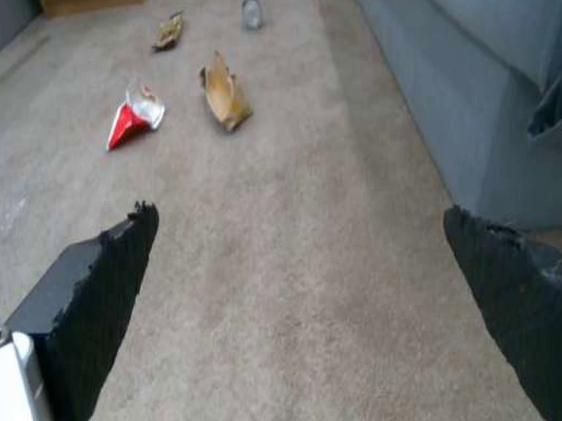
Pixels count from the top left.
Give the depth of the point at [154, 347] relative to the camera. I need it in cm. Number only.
42.2
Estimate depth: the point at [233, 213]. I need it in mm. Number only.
561
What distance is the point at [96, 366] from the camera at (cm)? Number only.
8.1
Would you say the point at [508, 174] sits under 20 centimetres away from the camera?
No
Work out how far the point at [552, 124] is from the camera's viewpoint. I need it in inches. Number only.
13.1
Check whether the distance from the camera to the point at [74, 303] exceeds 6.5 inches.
No
